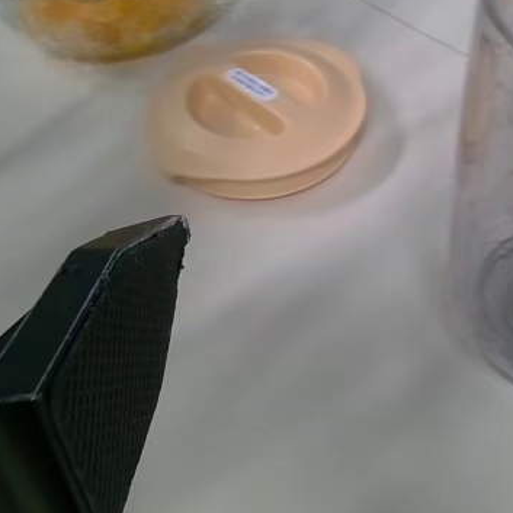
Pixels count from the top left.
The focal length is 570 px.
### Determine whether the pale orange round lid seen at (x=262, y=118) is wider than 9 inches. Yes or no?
no

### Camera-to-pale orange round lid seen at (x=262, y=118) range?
approx. 12.9 inches

